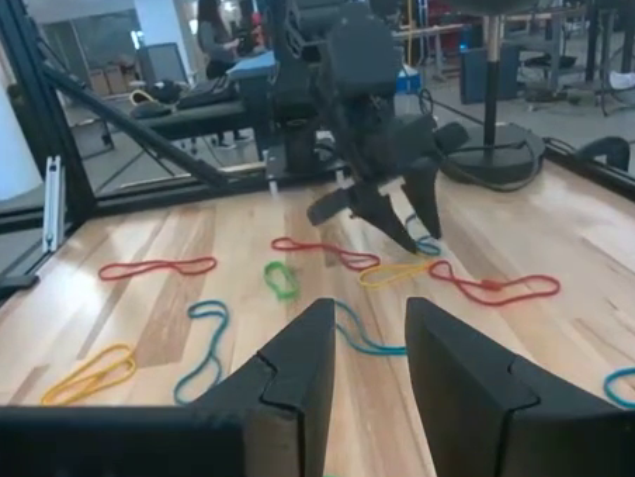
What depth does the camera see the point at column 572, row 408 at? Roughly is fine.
Roughly 6 centimeters from the viewpoint.

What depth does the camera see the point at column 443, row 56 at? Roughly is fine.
Roughly 455 centimeters from the viewpoint.

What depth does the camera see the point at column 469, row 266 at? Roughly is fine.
Roughly 44 centimeters from the viewpoint.

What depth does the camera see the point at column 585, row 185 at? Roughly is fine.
Roughly 57 centimeters from the viewpoint.

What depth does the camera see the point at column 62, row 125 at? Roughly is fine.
Roughly 68 centimeters from the viewpoint.

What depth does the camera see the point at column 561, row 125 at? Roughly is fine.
Roughly 354 centimeters from the viewpoint.

